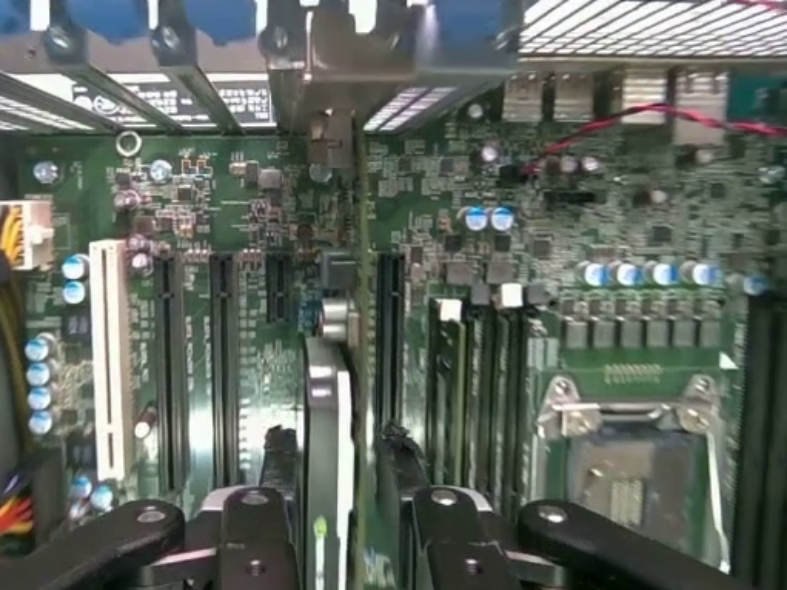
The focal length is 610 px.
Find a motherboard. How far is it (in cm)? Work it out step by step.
Pixel: (535, 308)
Endpoints: (26, 283), (745, 333)
Span in the image = √((745 - 26)² + (333 - 283)²) = 721 px
Physical span ≈ 27.4 cm
Depth = focal length × physical span / span in the image = 610 × 27.4 / 721 = 23.2 cm
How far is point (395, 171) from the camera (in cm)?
22.3
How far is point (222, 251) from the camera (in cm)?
22.4
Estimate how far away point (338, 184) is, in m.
0.22
